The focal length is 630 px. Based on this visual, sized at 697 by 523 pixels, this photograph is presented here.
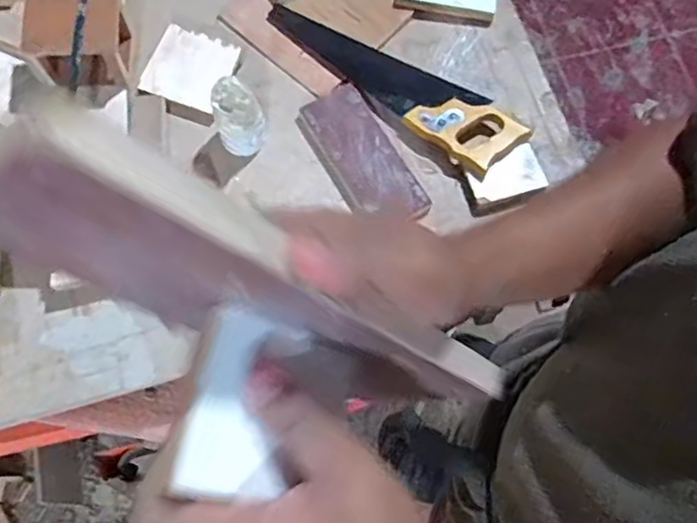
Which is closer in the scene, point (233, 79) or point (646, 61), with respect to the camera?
point (233, 79)

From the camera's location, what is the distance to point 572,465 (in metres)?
0.35

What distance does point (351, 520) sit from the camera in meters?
0.26

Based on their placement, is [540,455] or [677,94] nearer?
[540,455]

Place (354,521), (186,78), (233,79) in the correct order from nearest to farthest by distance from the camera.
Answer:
1. (354,521)
2. (233,79)
3. (186,78)

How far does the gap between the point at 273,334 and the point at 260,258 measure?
0.209ft

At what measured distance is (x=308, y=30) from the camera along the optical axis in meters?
0.94

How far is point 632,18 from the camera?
1655 millimetres

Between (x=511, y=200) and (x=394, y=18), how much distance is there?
0.34 meters

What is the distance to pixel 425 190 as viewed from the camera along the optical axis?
0.85 metres

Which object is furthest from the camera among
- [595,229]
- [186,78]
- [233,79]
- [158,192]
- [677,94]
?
[677,94]

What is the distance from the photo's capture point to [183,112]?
89.6cm

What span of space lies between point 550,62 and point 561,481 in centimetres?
149.6

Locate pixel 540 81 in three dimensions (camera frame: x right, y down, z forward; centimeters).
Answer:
(28.0, -26.3, 92.4)

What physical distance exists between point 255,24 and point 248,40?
2.7cm

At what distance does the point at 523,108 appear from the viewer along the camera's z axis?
0.91 meters

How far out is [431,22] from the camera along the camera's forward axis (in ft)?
3.12

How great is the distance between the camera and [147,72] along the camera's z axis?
0.90 metres

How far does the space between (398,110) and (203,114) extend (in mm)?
278

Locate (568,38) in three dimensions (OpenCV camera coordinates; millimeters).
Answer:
(578, -587, 1665)

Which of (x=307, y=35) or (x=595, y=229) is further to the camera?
(x=307, y=35)

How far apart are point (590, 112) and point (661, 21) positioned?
0.33m

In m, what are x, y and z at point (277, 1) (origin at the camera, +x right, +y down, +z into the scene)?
(-0.107, -0.391, 0.950)
